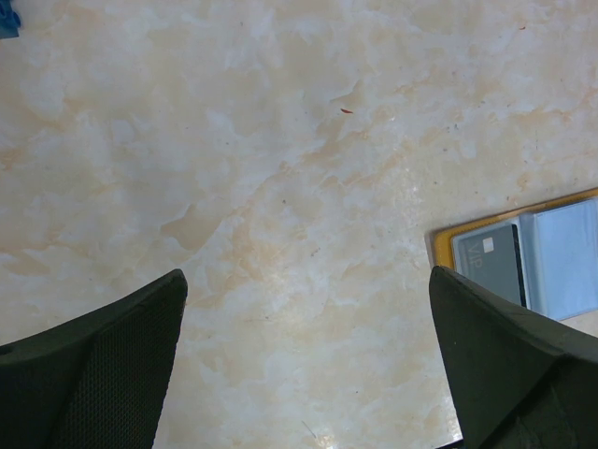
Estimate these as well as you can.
distance from camera to the card holder @ [440, 245]? Report lengths in millimetres. Use a full sentence.
The image puts the card holder @ [440, 245] at a depth of 310 mm.
Estimate how far from the lens the light blue card @ [571, 258] is. Report lengths in millimetres. Use a full sentence.
The distance from the camera to the light blue card @ [571, 258] is 322 mm.
Need the closer of the dark card @ [487, 267] and pixel [485, 312] to the camera. Use a full sentence.
From the camera's viewpoint, the closer of the dark card @ [487, 267] and pixel [485, 312] is pixel [485, 312].
camera to pixel [269, 195] distance pls
Report lengths in millimetres. Use a full sentence.
In this image, the depth of pixel [269, 195] is roughly 294 mm.
Please estimate how far the dark card @ [487, 267] lies from the card holder @ [440, 245]. Report lengths in millimetres. Use a full sentence.
A string stretched from the dark card @ [487, 267] to the card holder @ [440, 245] would measure 43 mm.
How far off is pixel [121, 237] from the light blue card @ [571, 258]? Report lengths in millimetres. Use a full sentence.
From the light blue card @ [571, 258] to pixel [121, 237] it is 351 mm.
